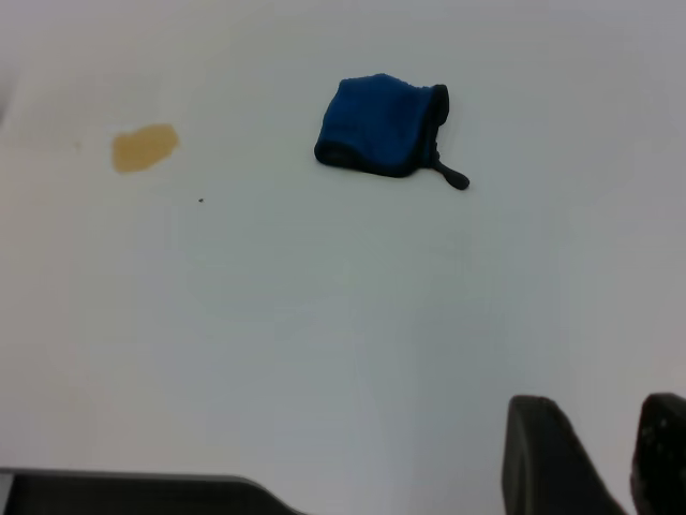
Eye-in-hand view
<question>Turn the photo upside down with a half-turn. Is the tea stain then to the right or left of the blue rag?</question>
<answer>Right</answer>
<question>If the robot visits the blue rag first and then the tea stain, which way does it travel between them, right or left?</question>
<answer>Left</answer>
